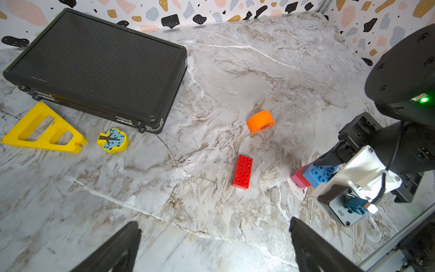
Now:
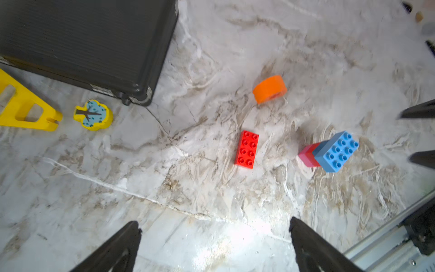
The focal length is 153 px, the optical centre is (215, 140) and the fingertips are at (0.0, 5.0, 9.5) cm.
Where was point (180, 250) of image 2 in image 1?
[180, 268]
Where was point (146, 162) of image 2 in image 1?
[153, 182]
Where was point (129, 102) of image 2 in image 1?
[143, 130]
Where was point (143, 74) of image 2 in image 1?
[159, 108]
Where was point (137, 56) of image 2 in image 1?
[154, 95]
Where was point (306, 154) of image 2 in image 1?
[297, 175]
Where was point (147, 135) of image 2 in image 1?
[156, 158]
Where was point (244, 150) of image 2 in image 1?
[240, 171]
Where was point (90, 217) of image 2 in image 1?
[98, 232]
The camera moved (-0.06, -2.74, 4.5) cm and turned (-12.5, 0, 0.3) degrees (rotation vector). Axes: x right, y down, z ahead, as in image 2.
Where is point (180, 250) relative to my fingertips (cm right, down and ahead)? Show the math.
In image 1: (180, 268)
Lens distortion: small
Corrected for the turn = (180, 268) rotated by (12.5, 0, -0.3) degrees = (185, 220)
Parallax in y = 220 - 250 = -30 px
Pixels from centre = 220 - 140 = 80 px
Depth = (focal length · move down - pixels from centre · move ahead) / parallax = (153 · (-2.74) - 80 · 4.5) / (-30) = (-419.22 - 360) / (-30) = -779.22 / (-30) = 26.0 cm
Right of the camera ≈ -5.9 cm
Down from the camera ≈ 17.4 cm
Offset = (right, down, depth) - fingertips = (-5.9, 17.4, 26.0) - (0.0, 5.0, 9.5) = (-5.9, 12.4, 16.5) cm
Between the fingers? no
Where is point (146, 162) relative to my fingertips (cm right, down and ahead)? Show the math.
In image 1: (153, 182)
Lens distortion: small, but non-square pixels can throw off triangulation
Estimated depth ≈ 27.5 cm
Right of the camera ≈ -12.4 cm
Down from the camera ≈ 3.7 cm
Offset = (right, down, depth) - fingertips = (-12.4, 3.7, 27.5) - (0.0, 5.0, 9.5) = (-12.4, -1.3, 18.0) cm
Between the fingers? no
